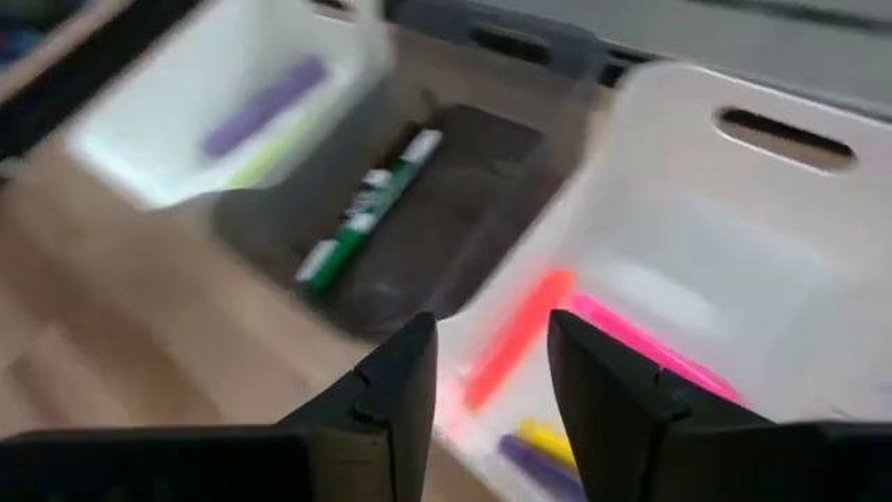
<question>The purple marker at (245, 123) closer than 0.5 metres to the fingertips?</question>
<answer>yes</answer>
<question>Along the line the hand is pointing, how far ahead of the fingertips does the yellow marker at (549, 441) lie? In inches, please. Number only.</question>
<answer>3.0</answer>
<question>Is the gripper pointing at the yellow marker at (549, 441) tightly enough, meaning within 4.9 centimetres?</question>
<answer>no</answer>
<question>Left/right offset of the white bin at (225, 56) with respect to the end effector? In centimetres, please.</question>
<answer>left 19.4</answer>
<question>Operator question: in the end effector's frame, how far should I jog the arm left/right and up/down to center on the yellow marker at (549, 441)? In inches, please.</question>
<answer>right 1.4 and down 4.2</answer>
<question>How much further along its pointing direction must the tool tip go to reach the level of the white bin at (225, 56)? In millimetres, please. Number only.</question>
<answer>293</answer>
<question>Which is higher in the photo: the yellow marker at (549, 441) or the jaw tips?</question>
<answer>the jaw tips</answer>
